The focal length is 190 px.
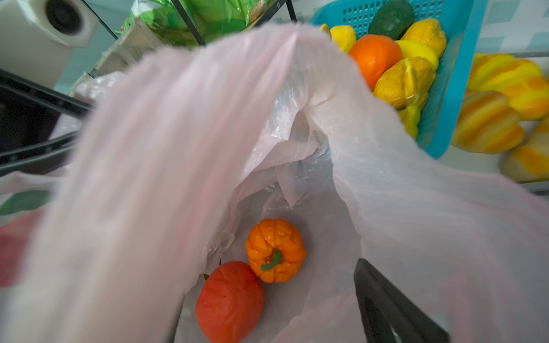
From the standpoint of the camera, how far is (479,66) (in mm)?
263

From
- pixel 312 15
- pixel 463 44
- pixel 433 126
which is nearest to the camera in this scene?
pixel 433 126

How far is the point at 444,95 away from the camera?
0.606 feet

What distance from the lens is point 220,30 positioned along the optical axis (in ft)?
0.978

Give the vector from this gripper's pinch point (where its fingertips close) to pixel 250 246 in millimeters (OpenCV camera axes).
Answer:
(-20, 34, 115)

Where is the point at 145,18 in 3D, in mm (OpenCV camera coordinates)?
(-149, -164, 230)

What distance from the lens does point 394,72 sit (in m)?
0.252

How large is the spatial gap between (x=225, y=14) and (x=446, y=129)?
1.028 ft

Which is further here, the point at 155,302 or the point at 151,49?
the point at 151,49

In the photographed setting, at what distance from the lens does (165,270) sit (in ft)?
0.225

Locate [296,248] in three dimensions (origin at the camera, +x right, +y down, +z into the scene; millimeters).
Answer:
(28, 84, 205)

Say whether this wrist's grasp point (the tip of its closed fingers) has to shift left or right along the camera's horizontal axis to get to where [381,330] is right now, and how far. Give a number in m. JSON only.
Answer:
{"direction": "right", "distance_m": 0.047}

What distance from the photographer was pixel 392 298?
68mm

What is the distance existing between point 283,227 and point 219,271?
0.080 meters

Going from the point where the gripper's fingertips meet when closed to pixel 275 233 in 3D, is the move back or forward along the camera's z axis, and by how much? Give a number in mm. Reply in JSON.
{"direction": "forward", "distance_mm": 112}

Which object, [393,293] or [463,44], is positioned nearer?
[393,293]

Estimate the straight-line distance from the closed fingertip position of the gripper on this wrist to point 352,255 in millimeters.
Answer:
167

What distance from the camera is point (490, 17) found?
311 millimetres

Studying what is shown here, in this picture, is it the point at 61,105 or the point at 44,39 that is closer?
the point at 61,105

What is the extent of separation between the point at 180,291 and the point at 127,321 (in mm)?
17

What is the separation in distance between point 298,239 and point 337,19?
1.432 feet

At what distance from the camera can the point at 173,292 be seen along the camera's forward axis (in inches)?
2.83

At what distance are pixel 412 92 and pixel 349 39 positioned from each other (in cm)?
20.7

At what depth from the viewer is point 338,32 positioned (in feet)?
1.151

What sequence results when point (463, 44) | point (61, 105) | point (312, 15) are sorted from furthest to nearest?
point (312, 15), point (463, 44), point (61, 105)

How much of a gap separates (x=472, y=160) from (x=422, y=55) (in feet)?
0.501

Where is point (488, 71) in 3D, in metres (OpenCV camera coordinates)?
(0.290, -0.115, 0.253)
